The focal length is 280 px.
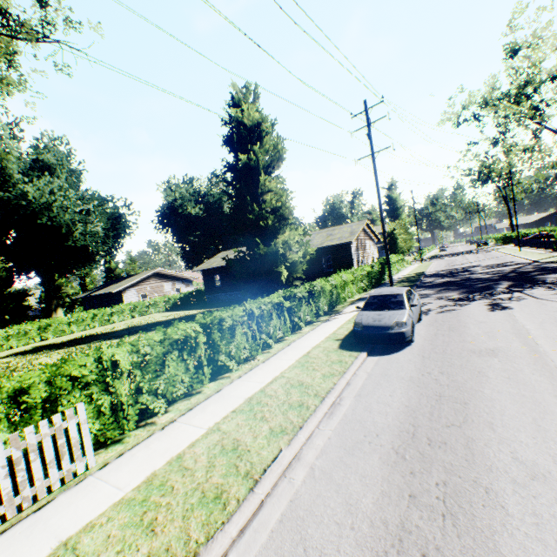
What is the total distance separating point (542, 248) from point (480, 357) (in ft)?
132

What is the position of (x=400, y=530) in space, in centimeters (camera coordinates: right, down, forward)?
(144, 296, 327)

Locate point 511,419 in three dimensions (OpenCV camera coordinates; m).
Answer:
(4.07, 2.46, 4.87)

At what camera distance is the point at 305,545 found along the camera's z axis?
3285 mm

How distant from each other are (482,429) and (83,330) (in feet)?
109

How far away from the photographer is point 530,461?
3924mm

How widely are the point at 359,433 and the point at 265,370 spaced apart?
4.17 metres

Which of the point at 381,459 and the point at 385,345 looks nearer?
the point at 381,459

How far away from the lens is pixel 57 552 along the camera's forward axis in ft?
11.8

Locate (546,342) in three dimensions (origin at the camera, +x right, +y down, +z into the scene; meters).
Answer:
(7.46, 1.78, 7.77)

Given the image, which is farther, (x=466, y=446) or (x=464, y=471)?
(x=466, y=446)

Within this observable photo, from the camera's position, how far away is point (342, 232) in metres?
28.2

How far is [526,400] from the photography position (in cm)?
530

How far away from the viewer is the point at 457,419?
5.08 m

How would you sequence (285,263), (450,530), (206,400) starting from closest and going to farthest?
(450,530) < (206,400) < (285,263)

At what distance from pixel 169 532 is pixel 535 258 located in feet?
118

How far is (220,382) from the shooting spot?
873 centimetres

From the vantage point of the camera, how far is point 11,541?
12.7ft

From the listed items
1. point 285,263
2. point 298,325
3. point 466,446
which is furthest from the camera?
point 285,263

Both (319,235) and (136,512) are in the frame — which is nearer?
(136,512)

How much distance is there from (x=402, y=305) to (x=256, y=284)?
16.6 metres

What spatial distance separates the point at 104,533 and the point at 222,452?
1903 mm

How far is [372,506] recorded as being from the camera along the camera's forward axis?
11.9 feet
